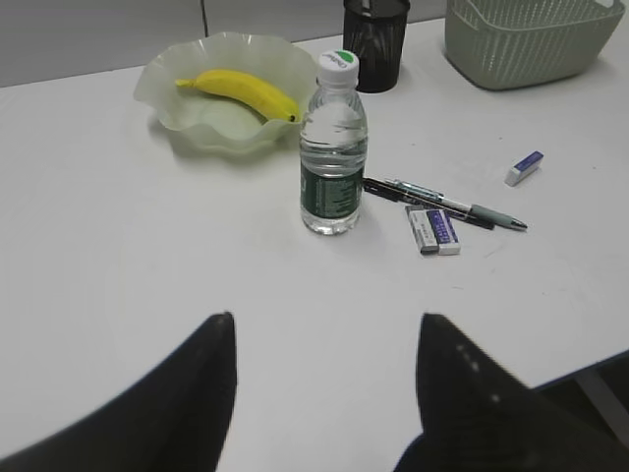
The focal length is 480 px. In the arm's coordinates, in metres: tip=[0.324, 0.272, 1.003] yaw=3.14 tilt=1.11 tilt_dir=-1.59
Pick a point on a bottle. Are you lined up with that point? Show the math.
Bottle: at (333, 158)
Where the gripper would land if lowered vertically: below the picture
Gap right in the picture ≈ 0.018 m
Gap up in the picture ≈ 0.248 m
Picture right, in the arm's axes = (cos(yaw), sin(yaw)) = (cos(3.14), sin(3.14)) = (-1.000, 0.002)
Picture up, in the arm's axes = (-sin(yaw), cos(yaw)) = (-0.002, -1.000)
Move = gap right · picture right + gap up · picture up = 0.018 · (-1.000, 0.002) + 0.248 · (-0.002, -1.000) = (-0.018, -0.248) m
Target = tip + move = (0.324, 0.272) + (-0.018, -0.248) = (0.306, 0.024) m
Distance to move = √((-0.018)² + (-0.248)²) = 0.249 m
Lined up (within 0.02 m)? 0.249 ≥ 0.02, so no
